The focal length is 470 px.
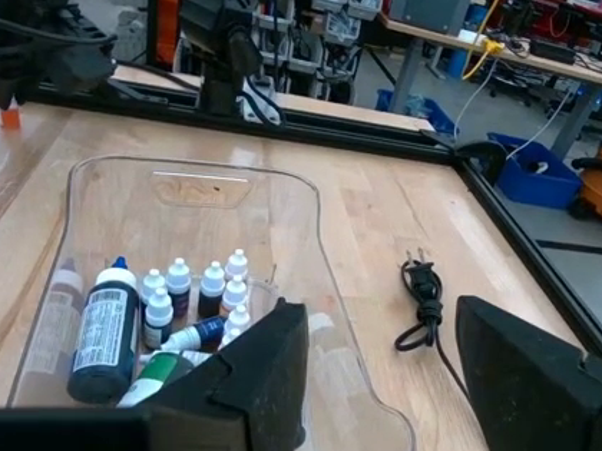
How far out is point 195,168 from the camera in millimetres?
535

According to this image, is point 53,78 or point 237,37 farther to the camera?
point 237,37

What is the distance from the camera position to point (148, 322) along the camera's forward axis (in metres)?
0.317

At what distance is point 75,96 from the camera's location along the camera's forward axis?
588mm

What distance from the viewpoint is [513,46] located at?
90.43 inches

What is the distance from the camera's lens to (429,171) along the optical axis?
2.207ft

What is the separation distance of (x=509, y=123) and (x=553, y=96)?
4.745ft

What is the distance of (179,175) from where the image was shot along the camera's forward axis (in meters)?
0.518

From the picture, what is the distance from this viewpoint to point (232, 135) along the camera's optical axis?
2.060ft

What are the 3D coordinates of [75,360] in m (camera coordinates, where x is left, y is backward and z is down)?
(0.131, -0.279, 0.079)

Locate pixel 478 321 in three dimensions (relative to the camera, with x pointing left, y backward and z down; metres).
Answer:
(-0.035, -0.089, 0.019)

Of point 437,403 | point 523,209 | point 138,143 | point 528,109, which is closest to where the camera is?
point 437,403

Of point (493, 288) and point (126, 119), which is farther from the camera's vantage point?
point (126, 119)

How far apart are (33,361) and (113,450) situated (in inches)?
12.34

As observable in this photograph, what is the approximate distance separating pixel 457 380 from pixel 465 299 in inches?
11.20

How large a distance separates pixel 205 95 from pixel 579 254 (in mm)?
2276

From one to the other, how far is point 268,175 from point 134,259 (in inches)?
8.34

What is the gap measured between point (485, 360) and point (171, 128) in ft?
1.897

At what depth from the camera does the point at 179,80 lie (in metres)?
0.704

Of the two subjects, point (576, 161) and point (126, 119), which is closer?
point (126, 119)

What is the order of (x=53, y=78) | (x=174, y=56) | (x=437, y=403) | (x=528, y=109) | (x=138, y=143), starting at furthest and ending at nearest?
(x=528, y=109)
(x=174, y=56)
(x=138, y=143)
(x=53, y=78)
(x=437, y=403)

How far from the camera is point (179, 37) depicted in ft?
7.454

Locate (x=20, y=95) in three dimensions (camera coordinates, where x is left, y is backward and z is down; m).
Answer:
(0.295, -0.517, -0.138)
